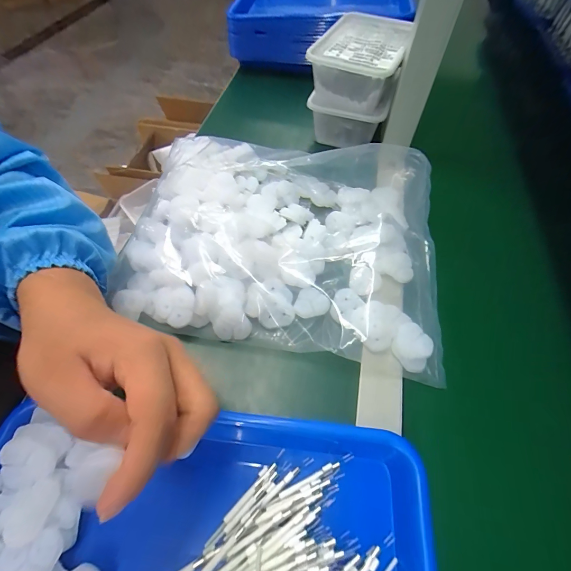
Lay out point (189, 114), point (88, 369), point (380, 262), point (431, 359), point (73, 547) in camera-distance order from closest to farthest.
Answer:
point (88, 369) → point (73, 547) → point (431, 359) → point (380, 262) → point (189, 114)

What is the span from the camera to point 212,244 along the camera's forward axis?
0.33 m

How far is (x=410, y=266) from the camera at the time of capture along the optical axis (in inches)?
13.82

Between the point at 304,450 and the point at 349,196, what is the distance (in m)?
0.30

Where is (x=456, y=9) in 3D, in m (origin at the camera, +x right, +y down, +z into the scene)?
(0.173, -0.281, 0.314)

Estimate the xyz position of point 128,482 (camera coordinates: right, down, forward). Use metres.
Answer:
(-0.076, 0.095, 0.150)

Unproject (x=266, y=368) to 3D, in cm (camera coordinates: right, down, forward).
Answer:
(-1.9, 8.2, 30.6)

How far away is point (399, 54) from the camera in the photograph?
40.4 cm

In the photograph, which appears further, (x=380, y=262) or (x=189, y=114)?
(x=189, y=114)

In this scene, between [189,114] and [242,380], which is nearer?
[242,380]

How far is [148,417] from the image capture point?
0.16 meters

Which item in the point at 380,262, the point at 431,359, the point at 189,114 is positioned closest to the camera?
the point at 431,359

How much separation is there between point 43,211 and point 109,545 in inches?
10.38

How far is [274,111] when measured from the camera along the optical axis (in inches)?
20.97

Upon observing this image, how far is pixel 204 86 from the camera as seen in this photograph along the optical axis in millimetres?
1622

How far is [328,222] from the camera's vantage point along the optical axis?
39.0 cm

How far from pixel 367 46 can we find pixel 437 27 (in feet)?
0.35

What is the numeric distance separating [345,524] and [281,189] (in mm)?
360

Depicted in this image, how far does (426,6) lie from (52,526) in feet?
1.82

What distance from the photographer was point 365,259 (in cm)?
29.8

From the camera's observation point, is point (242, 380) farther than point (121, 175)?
No

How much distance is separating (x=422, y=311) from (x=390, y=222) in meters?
0.12

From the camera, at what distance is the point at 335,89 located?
16.63 inches
